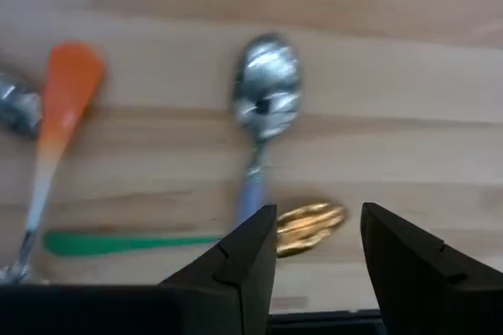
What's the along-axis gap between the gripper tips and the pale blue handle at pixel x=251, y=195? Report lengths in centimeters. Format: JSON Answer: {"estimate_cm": 8.8}
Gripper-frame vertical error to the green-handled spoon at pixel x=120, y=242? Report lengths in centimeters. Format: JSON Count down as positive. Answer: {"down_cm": 6.9}
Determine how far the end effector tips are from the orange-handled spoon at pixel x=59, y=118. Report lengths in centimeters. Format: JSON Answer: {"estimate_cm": 13.8}
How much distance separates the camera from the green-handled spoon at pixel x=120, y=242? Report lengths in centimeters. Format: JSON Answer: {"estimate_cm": 21.3}
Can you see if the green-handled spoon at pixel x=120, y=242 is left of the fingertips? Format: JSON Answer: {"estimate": true}
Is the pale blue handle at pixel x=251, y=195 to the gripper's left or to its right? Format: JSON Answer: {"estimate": "left"}
